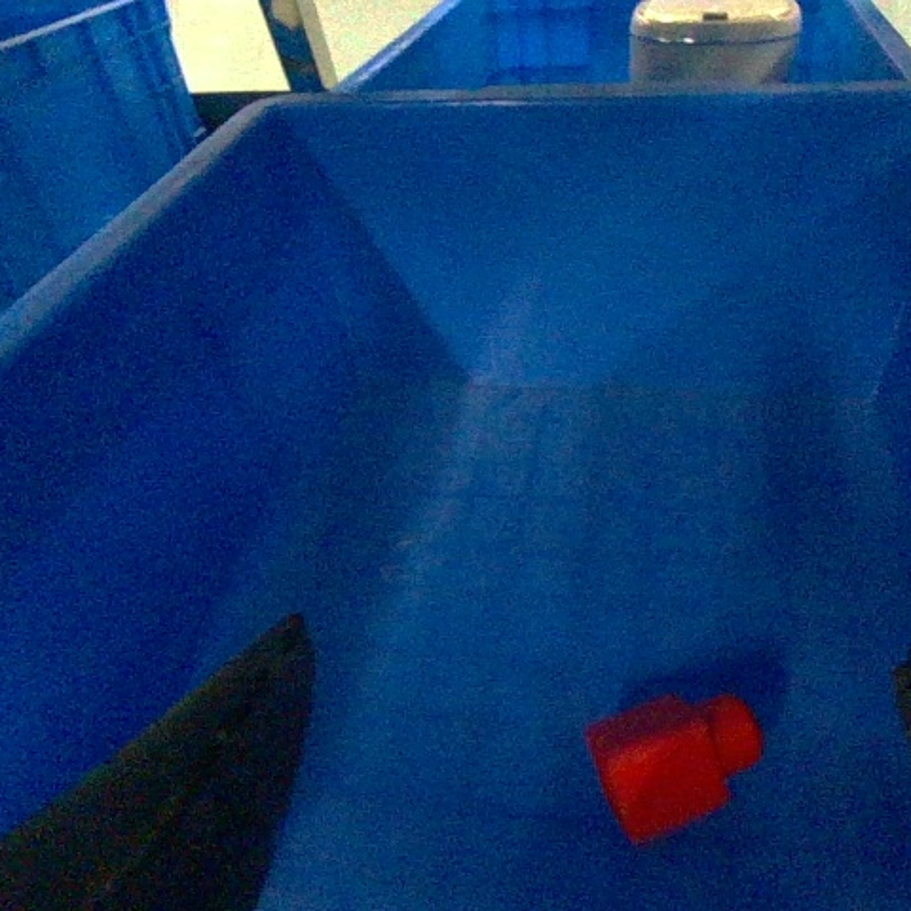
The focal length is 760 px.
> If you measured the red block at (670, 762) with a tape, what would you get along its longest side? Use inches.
roughly 2.4 inches
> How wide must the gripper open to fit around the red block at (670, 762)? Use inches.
roughly 1.7 inches
